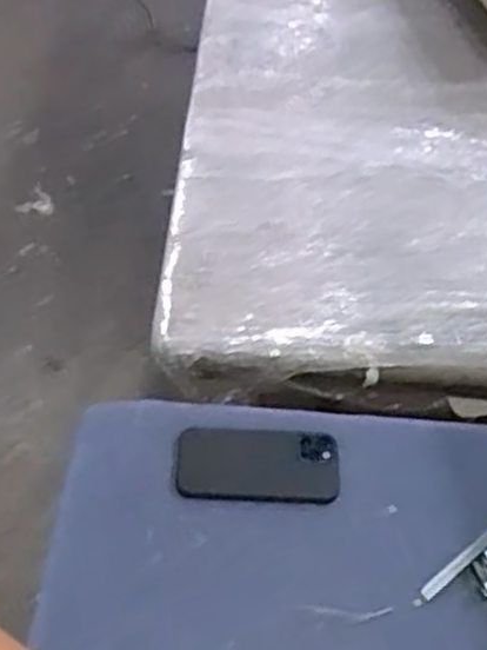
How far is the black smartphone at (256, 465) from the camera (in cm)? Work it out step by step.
Opposite edges: (174, 461), (339, 468)
Actual size across the line of sight ≈ 15.4 cm
Apparent size = √((339 - 174)² + (468 - 461)²) = 165 px
Focal length ≈ 870 px
Distance from the camera = focal length · actual size / apparent size = 870 · 15.4 / 165 = 81.2 cm
